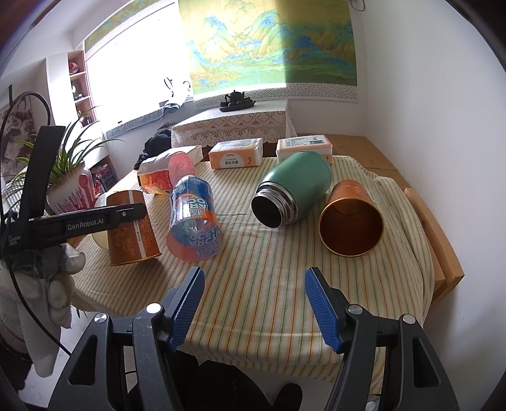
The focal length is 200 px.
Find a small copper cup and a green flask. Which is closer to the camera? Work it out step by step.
Small copper cup: at (350, 224), depth ≈ 24.4 cm
Green flask: at (290, 189), depth ≈ 22.2 cm
Comparison: 22.2 < 24.4
Closer to the camera: green flask
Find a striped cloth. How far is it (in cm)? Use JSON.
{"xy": [253, 318], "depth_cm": 17.2}
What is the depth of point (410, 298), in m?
0.145
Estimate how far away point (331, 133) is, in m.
1.564
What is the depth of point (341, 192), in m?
0.203
